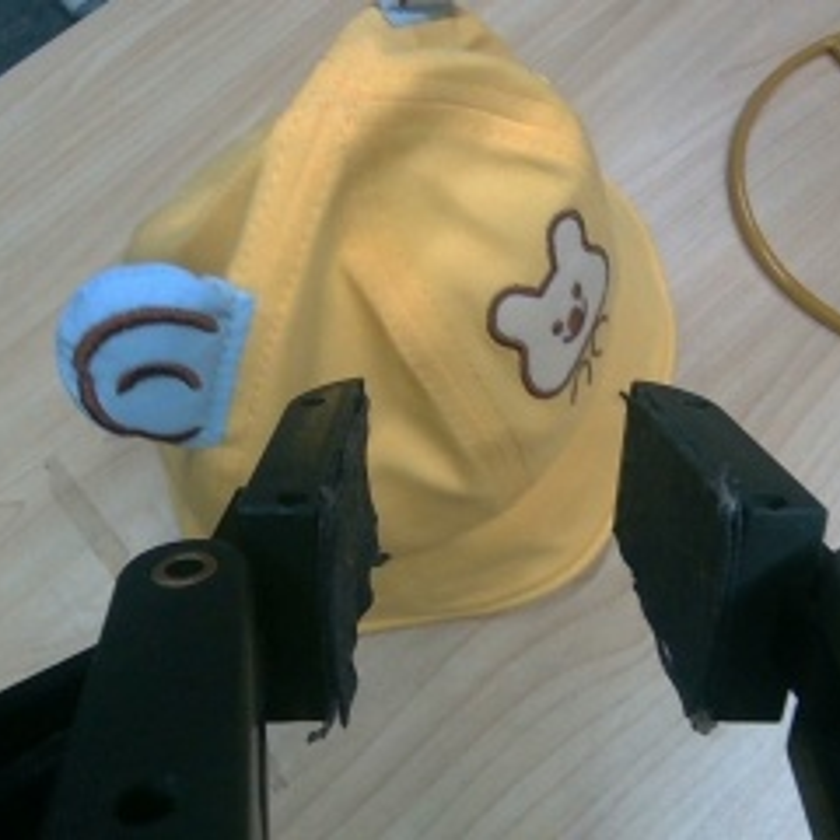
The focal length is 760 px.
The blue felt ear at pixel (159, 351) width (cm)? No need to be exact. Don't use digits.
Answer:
Four centimetres
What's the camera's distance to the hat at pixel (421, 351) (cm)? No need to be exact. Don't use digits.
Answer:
Nineteen centimetres
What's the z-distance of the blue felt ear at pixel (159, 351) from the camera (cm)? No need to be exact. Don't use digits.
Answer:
Sixteen centimetres
